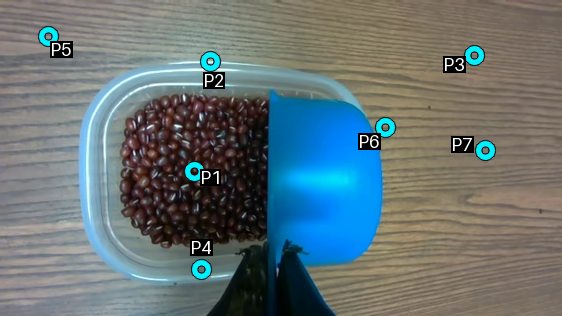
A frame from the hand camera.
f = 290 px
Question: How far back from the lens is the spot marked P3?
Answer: 292 millimeters.

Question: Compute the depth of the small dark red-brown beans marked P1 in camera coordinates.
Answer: 176 millimeters.

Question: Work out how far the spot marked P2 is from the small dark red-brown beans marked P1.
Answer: 95 millimeters.

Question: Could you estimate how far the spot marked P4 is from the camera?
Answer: 155 millimeters.

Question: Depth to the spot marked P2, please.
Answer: 221 millimeters.

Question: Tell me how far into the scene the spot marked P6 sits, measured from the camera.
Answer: 265 millimeters.

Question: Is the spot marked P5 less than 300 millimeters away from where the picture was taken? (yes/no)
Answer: Yes.

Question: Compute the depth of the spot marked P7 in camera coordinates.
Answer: 300 millimeters.

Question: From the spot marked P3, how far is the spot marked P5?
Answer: 373 millimeters.

